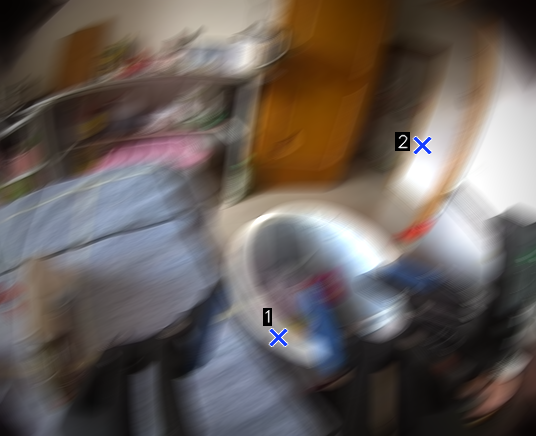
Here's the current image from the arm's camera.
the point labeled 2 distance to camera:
163 cm.
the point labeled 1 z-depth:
17 cm.
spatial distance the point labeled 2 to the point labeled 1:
251 cm.
